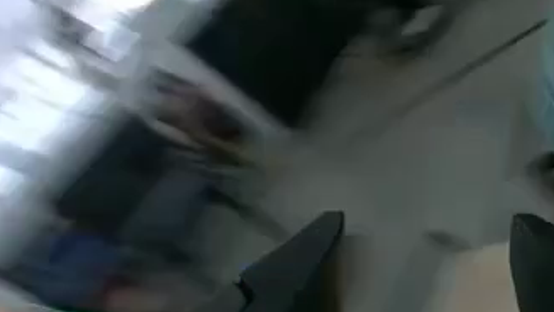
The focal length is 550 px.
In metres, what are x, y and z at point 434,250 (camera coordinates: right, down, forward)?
(0.670, 0.402, 2.272)

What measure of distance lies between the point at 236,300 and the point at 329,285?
0.058 ft

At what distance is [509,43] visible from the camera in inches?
116.06

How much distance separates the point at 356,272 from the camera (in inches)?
106.89

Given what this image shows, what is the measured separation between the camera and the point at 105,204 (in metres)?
3.214

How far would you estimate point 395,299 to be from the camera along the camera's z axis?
227.8 cm

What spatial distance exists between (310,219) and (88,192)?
1.339 metres

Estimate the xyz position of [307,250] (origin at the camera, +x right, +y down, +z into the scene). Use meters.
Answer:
(0.005, 0.015, 0.086)

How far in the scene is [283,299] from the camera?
7.0 cm

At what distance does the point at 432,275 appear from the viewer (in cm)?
215.9

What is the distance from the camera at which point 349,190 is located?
3.443m

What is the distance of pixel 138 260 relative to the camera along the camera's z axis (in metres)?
3.190

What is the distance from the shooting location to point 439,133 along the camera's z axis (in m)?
2.953

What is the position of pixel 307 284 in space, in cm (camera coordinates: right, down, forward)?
(0.4, 1.7, 7.5)
